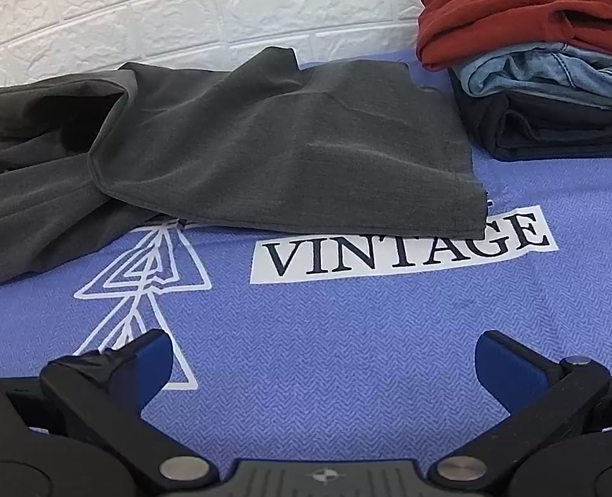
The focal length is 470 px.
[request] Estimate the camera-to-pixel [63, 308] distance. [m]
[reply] 0.257 m.
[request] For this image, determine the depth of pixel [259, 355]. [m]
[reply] 0.212 m.
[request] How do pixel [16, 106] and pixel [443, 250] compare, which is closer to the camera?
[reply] Pixel [443, 250].
